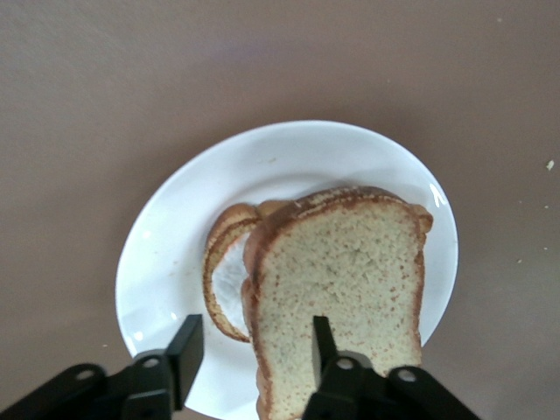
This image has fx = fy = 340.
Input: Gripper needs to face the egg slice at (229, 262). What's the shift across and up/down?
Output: Correction is 2.0 cm left and 2.5 cm up.
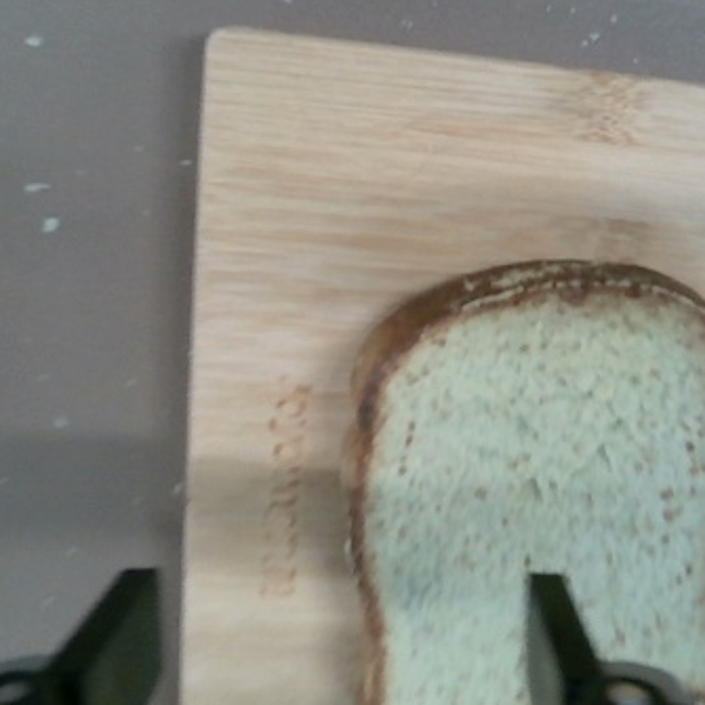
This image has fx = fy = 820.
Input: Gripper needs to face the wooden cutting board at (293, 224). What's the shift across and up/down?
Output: Correction is 1.6 cm left and 7.6 cm up.
